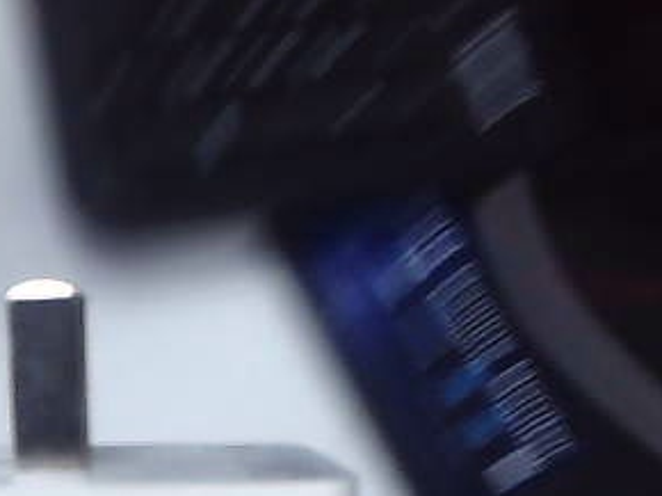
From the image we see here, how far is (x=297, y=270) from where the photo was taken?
35.2 cm

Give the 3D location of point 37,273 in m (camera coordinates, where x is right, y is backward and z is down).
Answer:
(-0.093, -0.322, 0.008)

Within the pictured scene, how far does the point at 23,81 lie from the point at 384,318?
0.481 ft

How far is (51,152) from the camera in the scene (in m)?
0.342

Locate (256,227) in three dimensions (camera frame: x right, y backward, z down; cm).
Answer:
(-2.5, -35.3, -0.7)

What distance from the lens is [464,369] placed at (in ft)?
1.169

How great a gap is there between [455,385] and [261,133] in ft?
0.350

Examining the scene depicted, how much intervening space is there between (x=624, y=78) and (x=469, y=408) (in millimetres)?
134

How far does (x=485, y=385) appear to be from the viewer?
357 millimetres

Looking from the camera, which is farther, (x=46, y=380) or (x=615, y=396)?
(x=615, y=396)

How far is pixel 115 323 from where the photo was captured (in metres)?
0.326

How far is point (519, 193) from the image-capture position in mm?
363

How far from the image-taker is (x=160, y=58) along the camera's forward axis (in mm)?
330

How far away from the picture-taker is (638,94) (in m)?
0.393

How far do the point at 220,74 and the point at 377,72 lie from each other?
0.180 ft

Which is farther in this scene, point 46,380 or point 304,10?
point 304,10

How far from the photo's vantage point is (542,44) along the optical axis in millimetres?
390

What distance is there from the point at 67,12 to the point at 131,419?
13.1 cm

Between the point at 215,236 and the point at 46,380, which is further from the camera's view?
the point at 215,236

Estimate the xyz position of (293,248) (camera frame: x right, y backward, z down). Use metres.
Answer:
(-0.013, -0.346, 0.000)

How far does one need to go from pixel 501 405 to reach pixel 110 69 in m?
0.170
